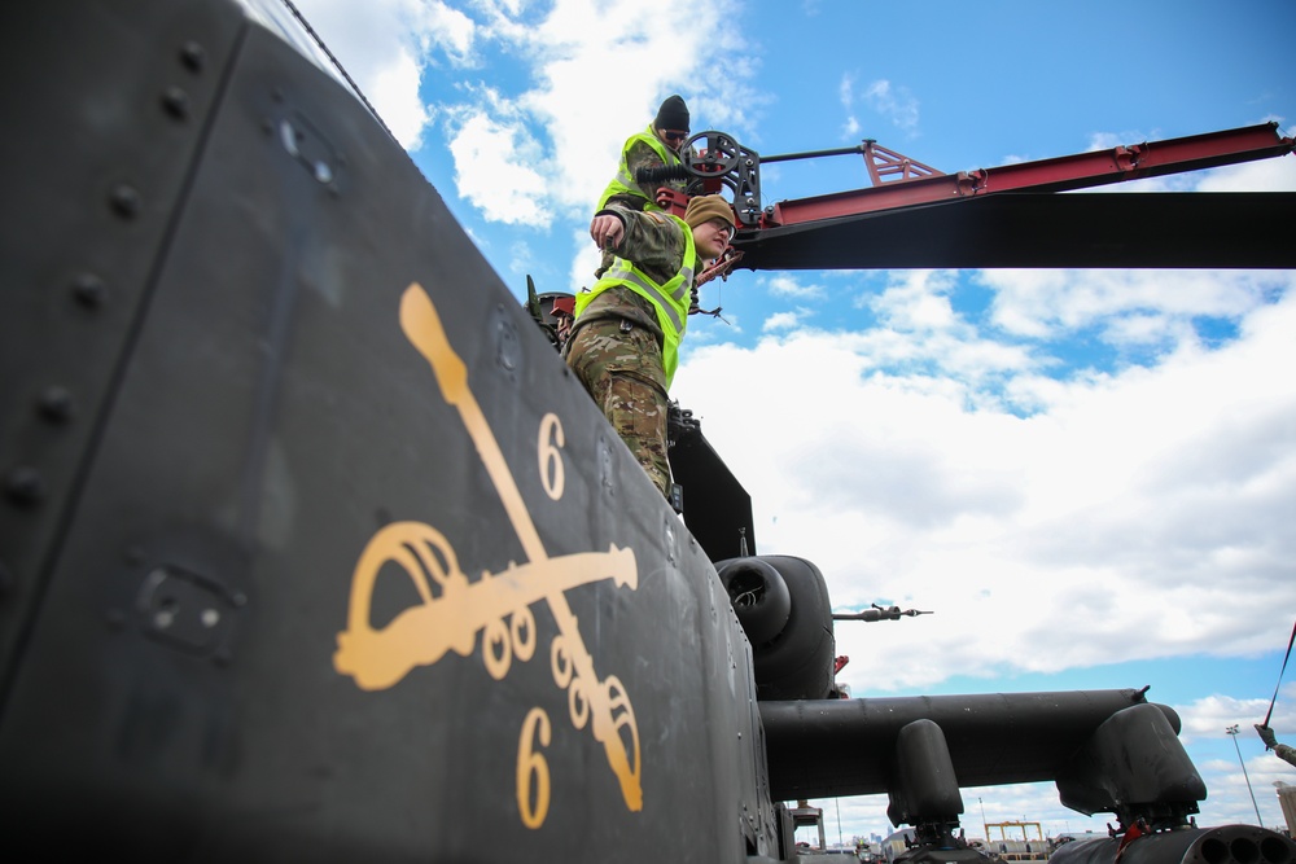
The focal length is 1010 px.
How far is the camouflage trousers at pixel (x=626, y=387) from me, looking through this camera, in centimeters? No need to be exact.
385
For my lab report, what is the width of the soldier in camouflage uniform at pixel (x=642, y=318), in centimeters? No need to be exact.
43
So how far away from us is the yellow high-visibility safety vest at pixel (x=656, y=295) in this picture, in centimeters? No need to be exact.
415
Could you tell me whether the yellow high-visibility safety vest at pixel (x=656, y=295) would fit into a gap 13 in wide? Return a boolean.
False
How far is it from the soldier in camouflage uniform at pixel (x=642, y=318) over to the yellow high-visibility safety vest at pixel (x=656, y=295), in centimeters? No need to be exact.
19
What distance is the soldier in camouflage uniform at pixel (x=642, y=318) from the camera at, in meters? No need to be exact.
4.01
